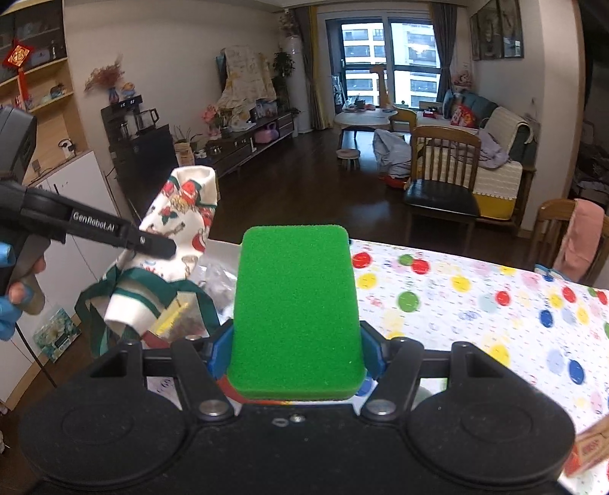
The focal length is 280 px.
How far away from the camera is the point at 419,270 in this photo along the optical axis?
20.86 inches

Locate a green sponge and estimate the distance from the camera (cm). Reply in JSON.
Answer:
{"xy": [297, 312], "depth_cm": 13.5}

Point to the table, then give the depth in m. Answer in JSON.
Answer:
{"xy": [475, 304], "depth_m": 0.438}

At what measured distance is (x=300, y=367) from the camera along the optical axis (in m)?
0.120

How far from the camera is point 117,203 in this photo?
2.030 m

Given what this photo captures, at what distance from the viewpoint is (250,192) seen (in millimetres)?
2738

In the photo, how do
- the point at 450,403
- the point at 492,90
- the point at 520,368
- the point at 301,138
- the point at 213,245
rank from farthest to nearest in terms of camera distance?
1. the point at 301,138
2. the point at 492,90
3. the point at 213,245
4. the point at 520,368
5. the point at 450,403

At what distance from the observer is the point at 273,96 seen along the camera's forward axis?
364.4 cm

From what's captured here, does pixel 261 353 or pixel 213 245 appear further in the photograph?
pixel 213 245

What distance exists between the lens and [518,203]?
148.7 centimetres

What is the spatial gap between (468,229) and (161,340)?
1453 millimetres

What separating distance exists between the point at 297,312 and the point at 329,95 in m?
5.048

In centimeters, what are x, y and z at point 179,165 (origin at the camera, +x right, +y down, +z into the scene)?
(-107.1, -86.4, 227.5)

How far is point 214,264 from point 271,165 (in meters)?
2.984

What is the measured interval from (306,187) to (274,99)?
2025 mm

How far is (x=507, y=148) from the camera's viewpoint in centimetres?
137.0

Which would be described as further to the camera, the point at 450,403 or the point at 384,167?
the point at 384,167

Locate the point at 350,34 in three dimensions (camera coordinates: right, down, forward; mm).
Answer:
(848, -3758, 3526)

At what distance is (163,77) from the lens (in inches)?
82.42
